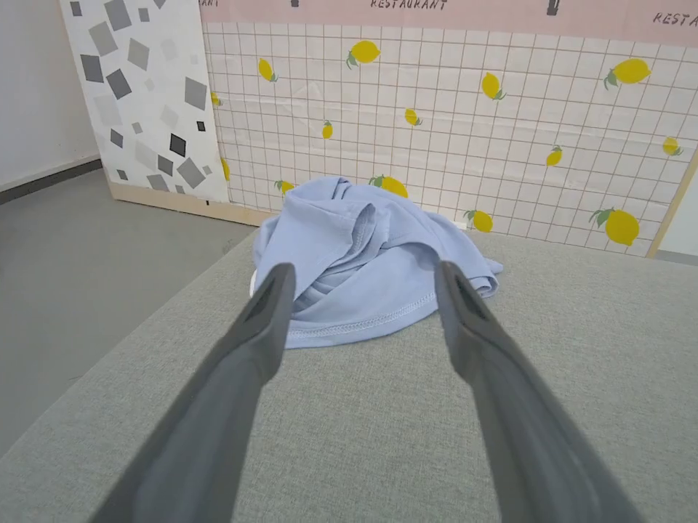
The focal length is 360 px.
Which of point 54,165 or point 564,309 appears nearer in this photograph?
point 564,309

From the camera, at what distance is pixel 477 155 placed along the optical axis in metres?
0.896

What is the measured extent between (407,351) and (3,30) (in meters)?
1.883

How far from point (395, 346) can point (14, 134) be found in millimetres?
1854

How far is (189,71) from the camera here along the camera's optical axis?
40.21 inches

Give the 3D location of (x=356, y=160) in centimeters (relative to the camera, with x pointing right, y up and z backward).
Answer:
(2.2, 29.4, -100.5)

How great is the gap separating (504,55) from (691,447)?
2.657ft

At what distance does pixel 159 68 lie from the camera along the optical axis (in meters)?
1.045

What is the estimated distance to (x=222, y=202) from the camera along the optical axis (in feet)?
4.098

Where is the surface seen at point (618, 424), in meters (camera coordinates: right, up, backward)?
(0.184, -0.112, -0.238)

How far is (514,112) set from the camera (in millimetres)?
819

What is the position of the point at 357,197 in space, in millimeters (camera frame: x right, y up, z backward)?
(9, 68, -371)

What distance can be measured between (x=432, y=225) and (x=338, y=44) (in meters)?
0.711

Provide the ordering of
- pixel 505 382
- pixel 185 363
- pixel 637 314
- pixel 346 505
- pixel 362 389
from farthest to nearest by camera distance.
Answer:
pixel 637 314 > pixel 185 363 > pixel 362 389 > pixel 346 505 > pixel 505 382

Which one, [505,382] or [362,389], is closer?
[505,382]

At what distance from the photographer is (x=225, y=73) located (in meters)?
0.991

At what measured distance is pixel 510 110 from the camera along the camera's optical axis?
2.686 feet

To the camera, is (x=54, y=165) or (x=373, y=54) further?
(x=54, y=165)

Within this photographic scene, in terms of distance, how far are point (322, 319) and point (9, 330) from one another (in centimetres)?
97.2

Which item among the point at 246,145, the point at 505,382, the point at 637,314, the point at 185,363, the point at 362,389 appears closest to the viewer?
the point at 505,382

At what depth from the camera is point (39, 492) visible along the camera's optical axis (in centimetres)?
21.7

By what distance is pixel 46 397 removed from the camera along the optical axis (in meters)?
0.688

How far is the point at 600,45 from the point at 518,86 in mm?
172
